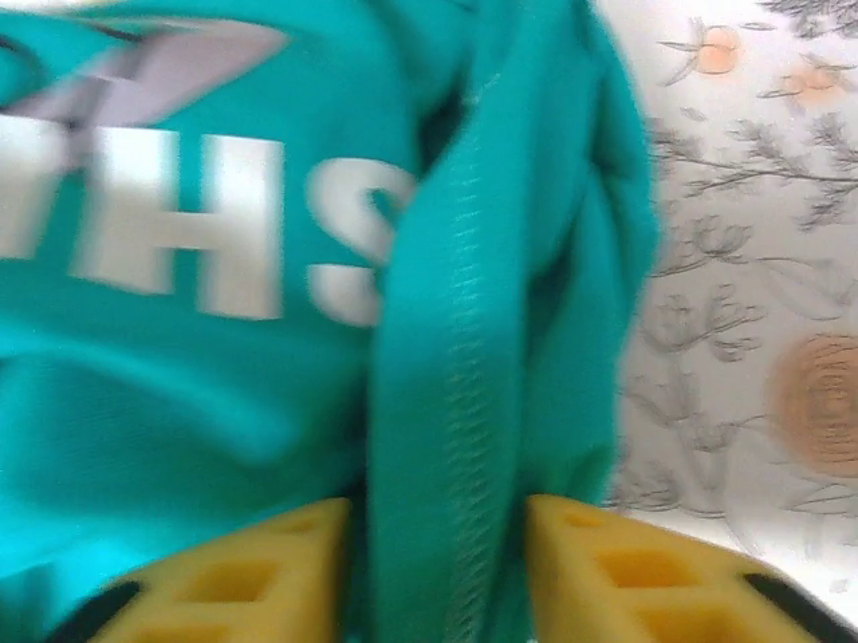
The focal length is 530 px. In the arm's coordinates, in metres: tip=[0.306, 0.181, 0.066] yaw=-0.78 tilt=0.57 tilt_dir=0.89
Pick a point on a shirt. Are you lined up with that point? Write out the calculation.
Shirt: pixel (463, 402)
Where the gripper would land: (439, 520)
Error right in the image ≈ 0.005 m
Error up in the image ≈ 0.020 m
Image right, in the arm's axes = (cos(yaw), sin(yaw)) = (cos(-0.78), sin(-0.78)) = (0.711, -0.703)
Image up, in the arm's axes = (-sin(yaw), cos(yaw)) = (0.703, 0.711)
Move = error right × image right + error up × image up = 0.005 × (0.711, -0.703) + 0.020 × (0.703, 0.711) = (0.018, 0.011) m
Target = tip + move = (0.306, 0.181) + (0.018, 0.011) = (0.324, 0.192) m
Distance to move = √(0.018² + 0.011²) = 0.021 m
Lined up (within 0.02 m)? 0.021 ≥ 0.02, so no
